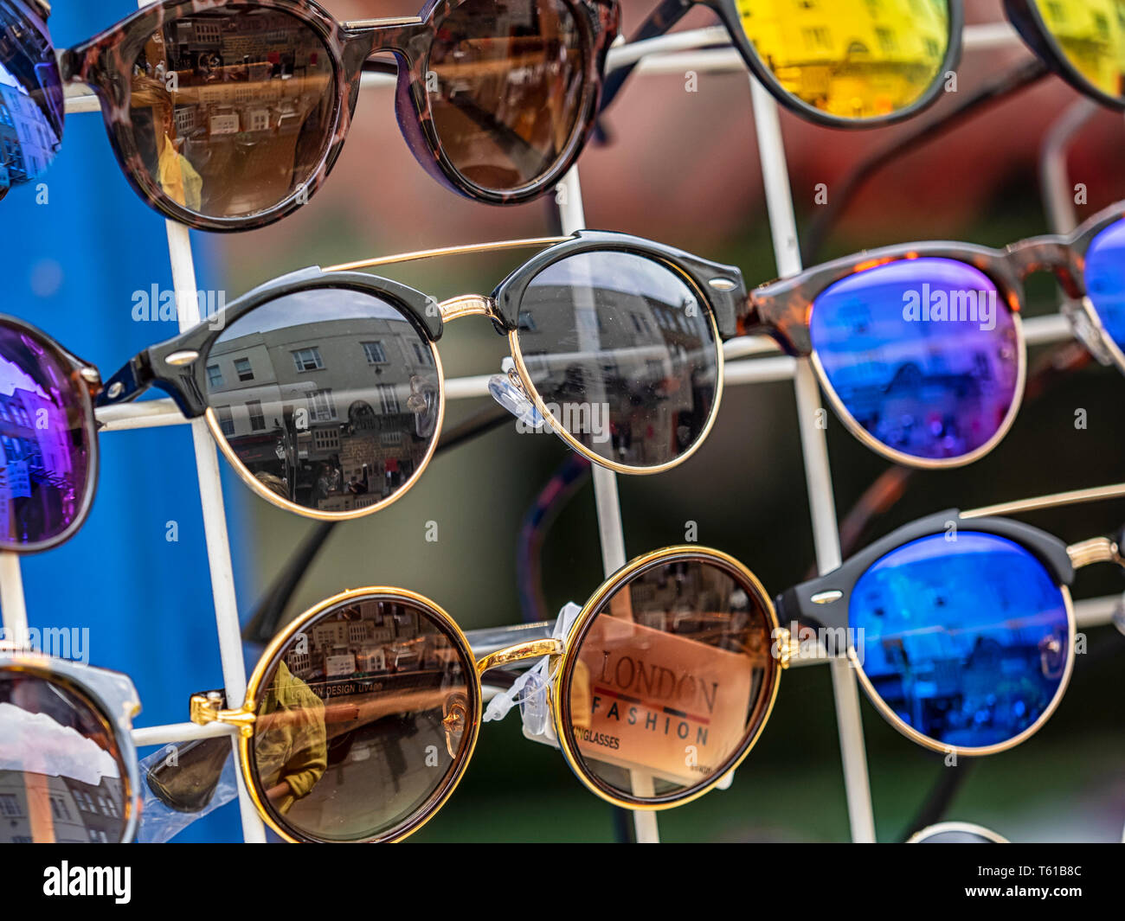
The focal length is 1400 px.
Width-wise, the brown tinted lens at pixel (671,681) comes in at 0.054 m.
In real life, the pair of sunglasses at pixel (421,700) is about 0.129 m long.
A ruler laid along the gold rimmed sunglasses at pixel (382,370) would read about 0.127 m.
